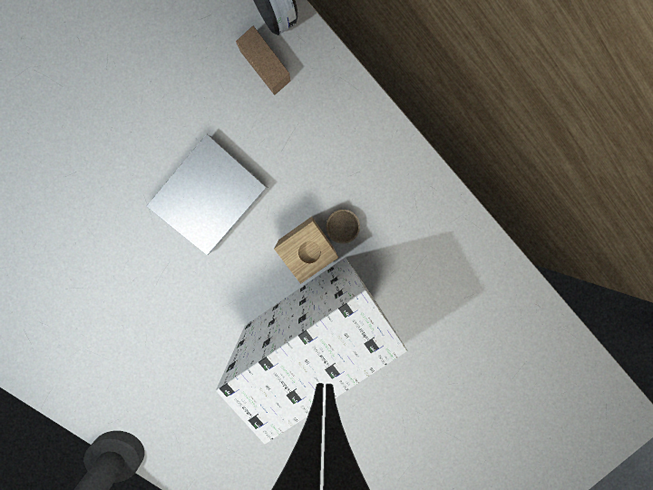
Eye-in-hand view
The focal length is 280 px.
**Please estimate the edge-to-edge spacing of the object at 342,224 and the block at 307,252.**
4 mm

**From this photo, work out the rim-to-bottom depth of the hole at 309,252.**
13 mm

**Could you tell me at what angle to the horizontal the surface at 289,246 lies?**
1 degree

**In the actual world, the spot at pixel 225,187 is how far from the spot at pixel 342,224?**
185 mm

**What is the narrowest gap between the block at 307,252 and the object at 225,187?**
65 mm

